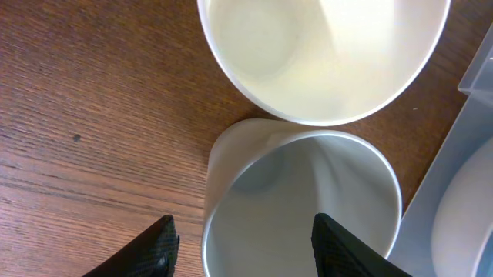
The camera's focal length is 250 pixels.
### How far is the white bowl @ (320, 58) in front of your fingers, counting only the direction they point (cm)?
Around 7.0 cm forward.

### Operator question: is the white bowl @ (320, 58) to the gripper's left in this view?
Nope.

